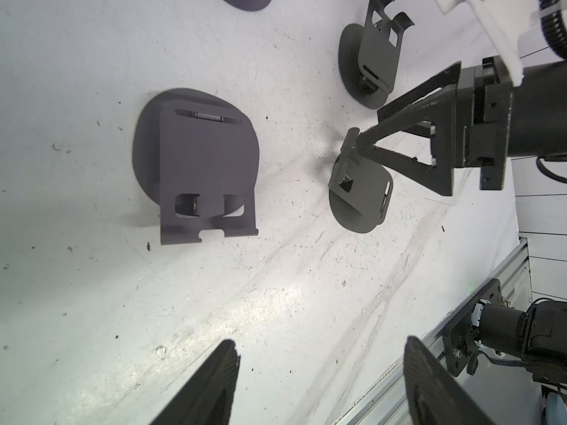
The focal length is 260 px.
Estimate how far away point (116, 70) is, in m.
0.153
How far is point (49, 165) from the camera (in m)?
0.135
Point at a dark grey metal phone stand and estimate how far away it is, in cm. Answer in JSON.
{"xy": [367, 51], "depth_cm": 26.1}
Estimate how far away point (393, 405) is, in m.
0.304
